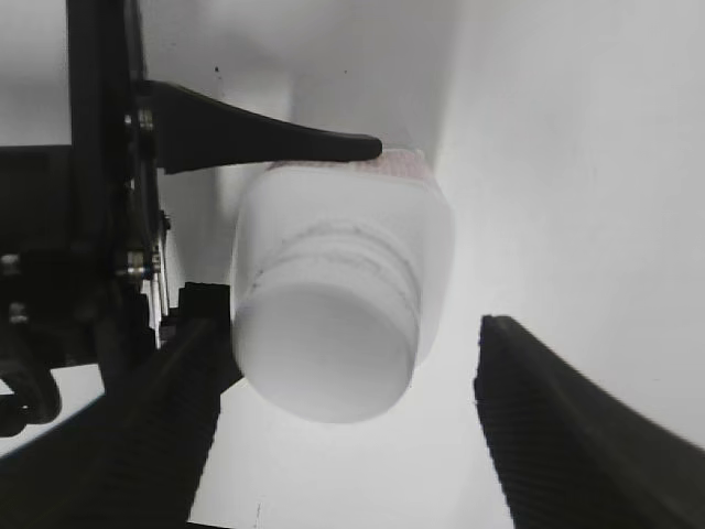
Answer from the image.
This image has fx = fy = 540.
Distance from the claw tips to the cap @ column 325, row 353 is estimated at 0.9 cm.
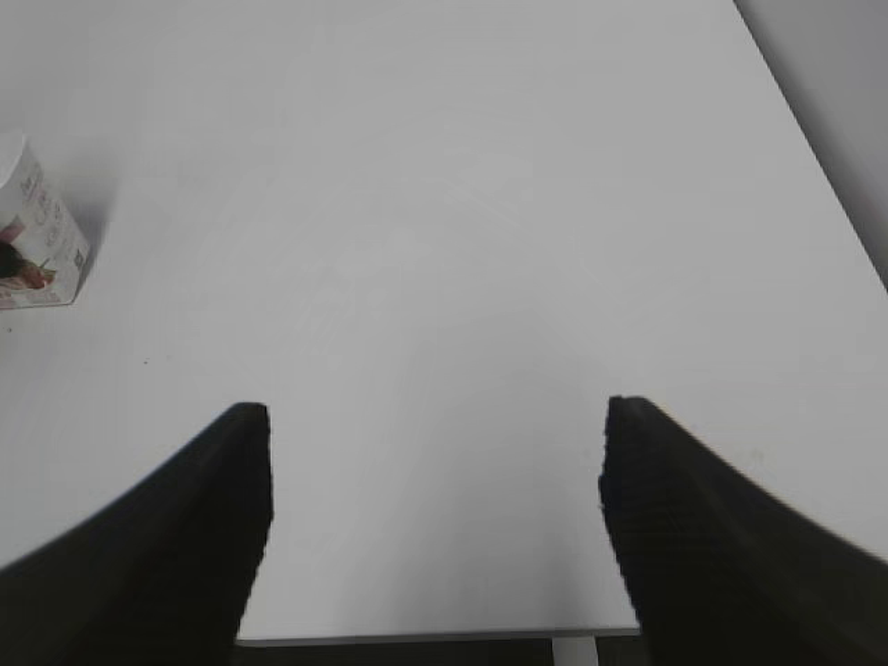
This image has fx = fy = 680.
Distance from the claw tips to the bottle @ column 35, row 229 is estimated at 36.5 cm.
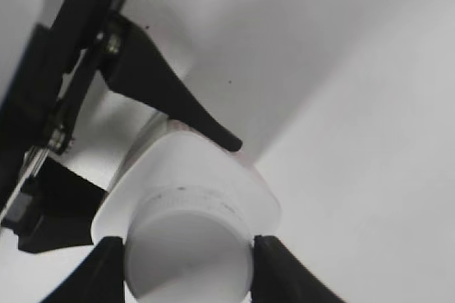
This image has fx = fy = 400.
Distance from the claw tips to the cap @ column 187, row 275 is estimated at 1.0 cm.
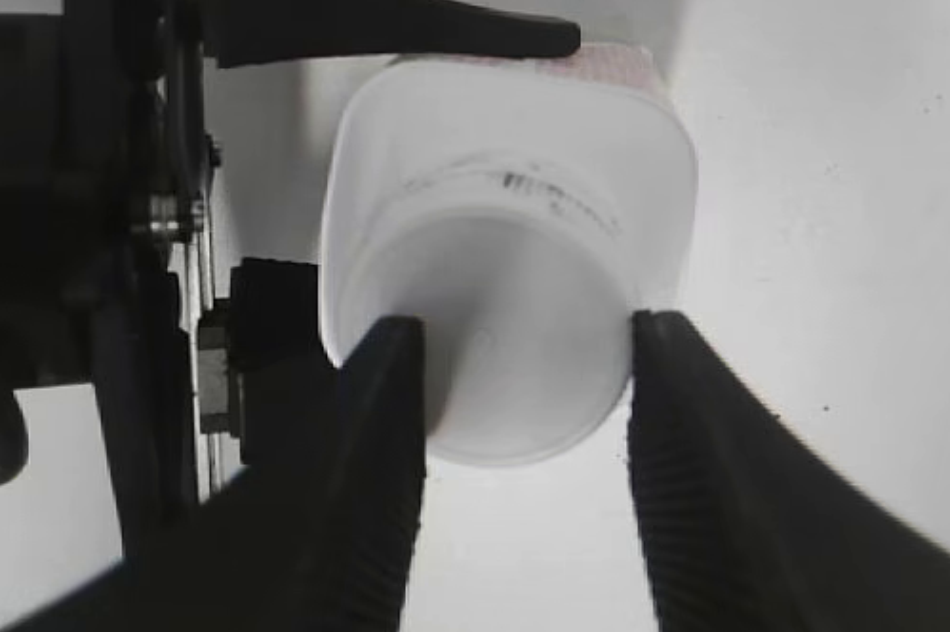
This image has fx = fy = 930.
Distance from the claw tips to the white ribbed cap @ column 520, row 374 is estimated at 0.3 cm.
